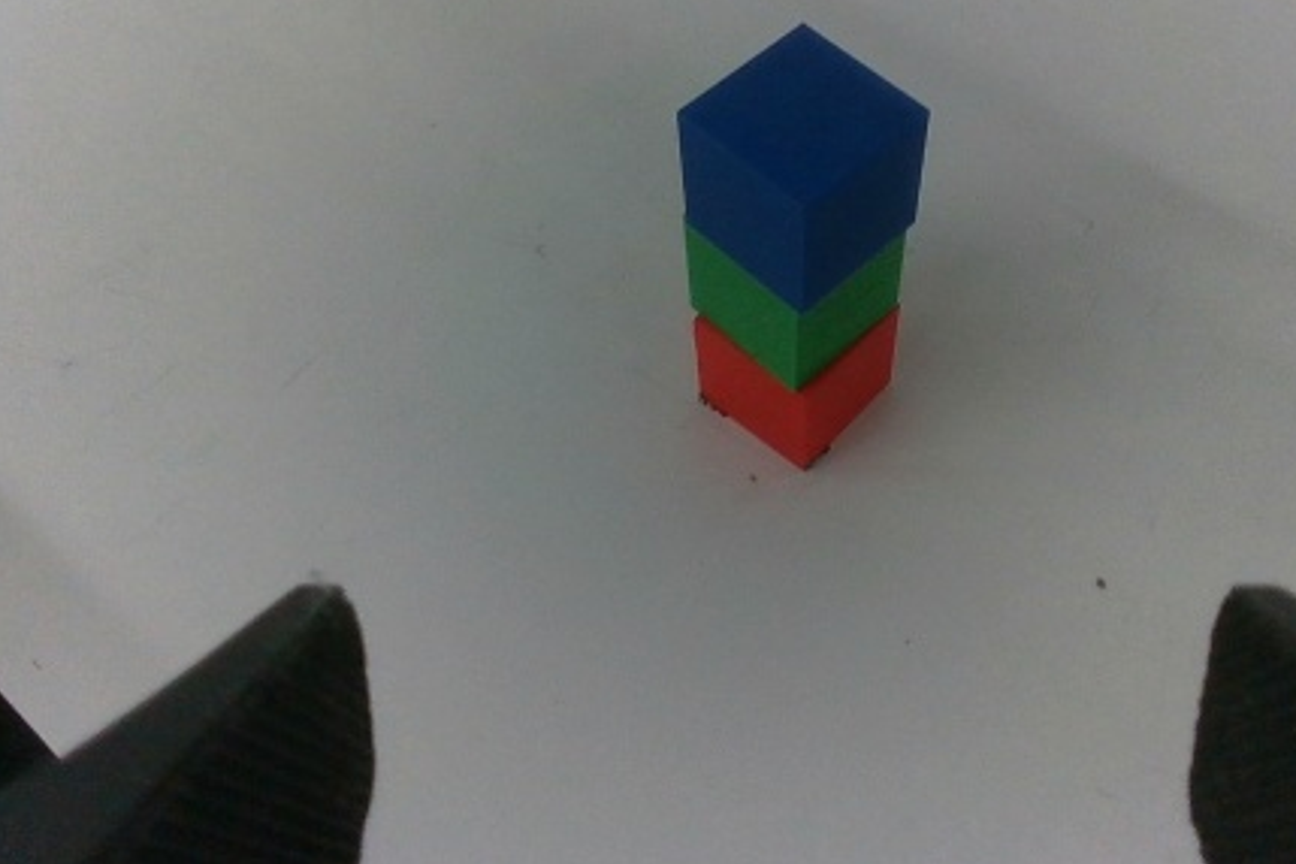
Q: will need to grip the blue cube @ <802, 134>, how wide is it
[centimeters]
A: Something like 7.0 centimeters.
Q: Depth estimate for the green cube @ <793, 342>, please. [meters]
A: Its depth is about 0.407 meters.
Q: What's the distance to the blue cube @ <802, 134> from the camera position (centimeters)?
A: That's 36.4 centimeters.
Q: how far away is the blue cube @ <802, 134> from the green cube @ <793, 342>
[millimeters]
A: Approximately 70 millimeters.
